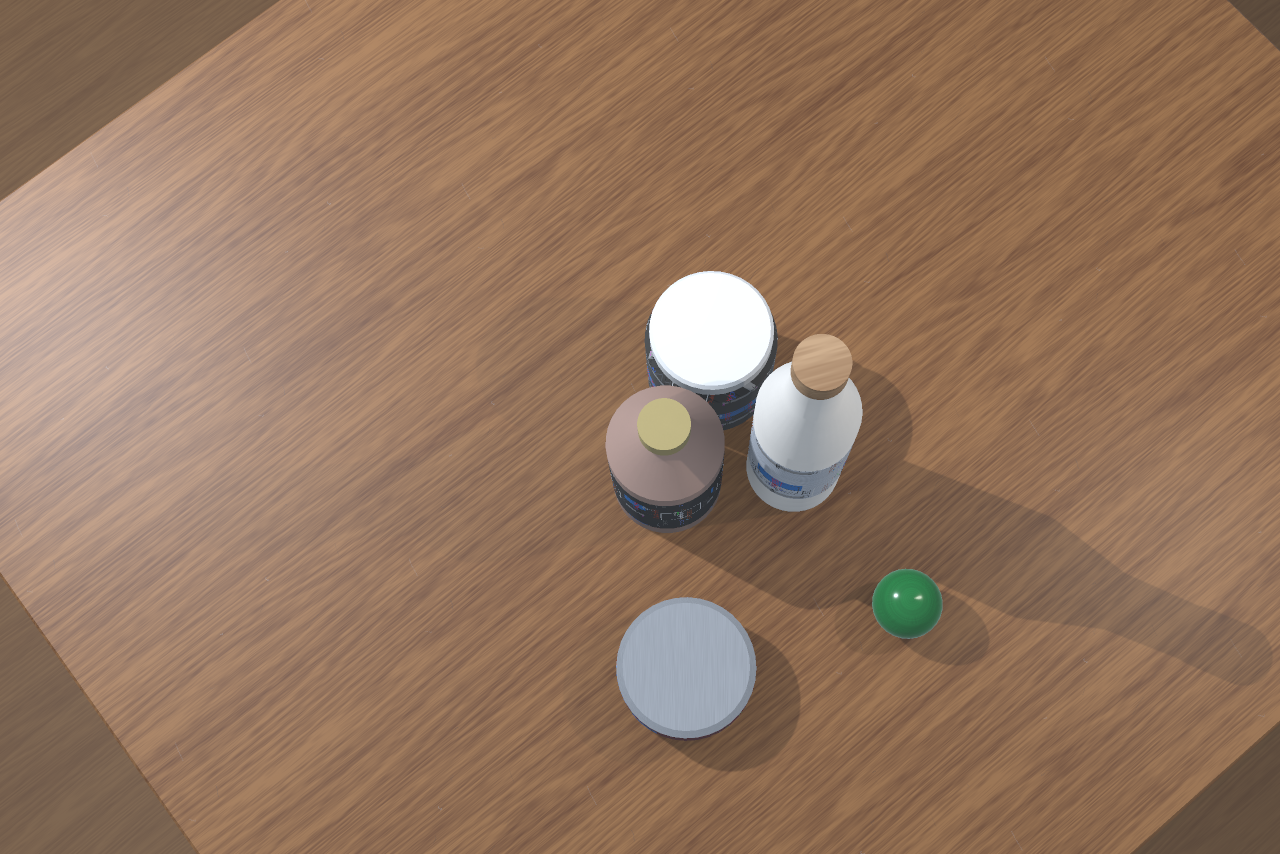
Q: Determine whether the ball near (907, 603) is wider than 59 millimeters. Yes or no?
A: no
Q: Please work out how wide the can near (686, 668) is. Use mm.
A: 84
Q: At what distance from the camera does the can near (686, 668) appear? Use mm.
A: 944
